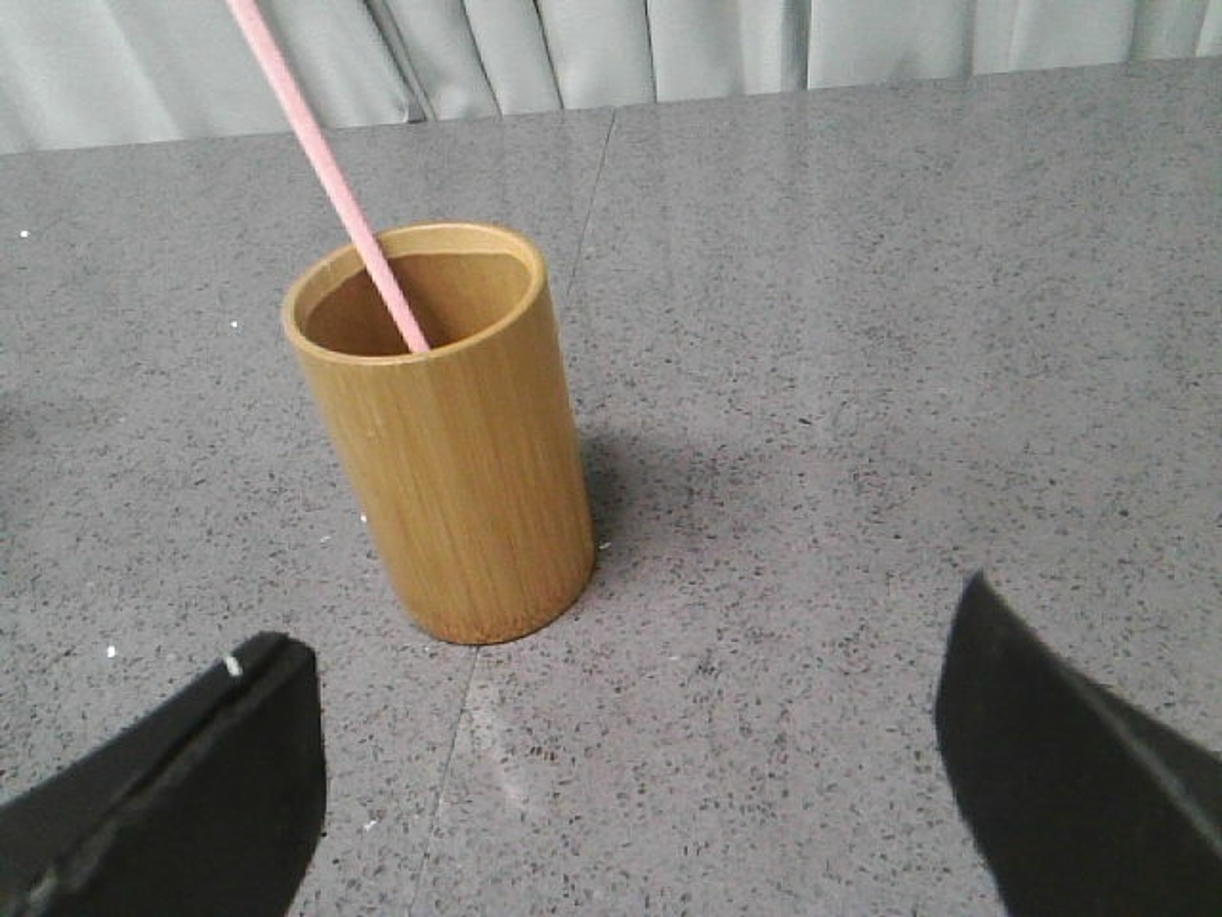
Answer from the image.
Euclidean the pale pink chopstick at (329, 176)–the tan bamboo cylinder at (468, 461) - 0.10 m
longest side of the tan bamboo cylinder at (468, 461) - 0.15 m
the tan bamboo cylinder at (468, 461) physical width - 0.07 m
